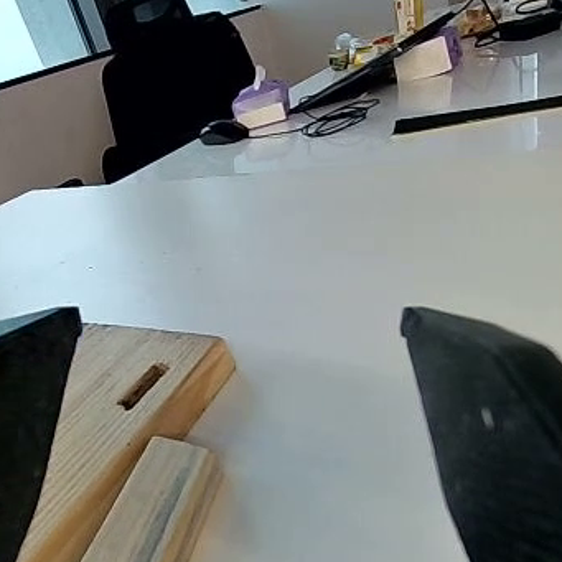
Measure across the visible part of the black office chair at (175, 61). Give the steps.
True span ≈ 48.4 cm
Edge pixels: (106, 97), (238, 30)
Span in pixels = √((238 − 106)² + (97 − 30)²) = 148 px
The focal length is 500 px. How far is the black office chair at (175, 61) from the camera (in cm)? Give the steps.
Distance = focal length × true span / span in pixels = 500 × 48.4 / 148 = 163.5 cm
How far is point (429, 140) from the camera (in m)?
0.588
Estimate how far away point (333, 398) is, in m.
0.267
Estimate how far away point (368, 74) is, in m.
0.906
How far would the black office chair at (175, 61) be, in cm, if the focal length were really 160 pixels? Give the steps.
Distance = focal length × true span / span in pixels = 160 × 48.4 / 148 = 52.3 cm
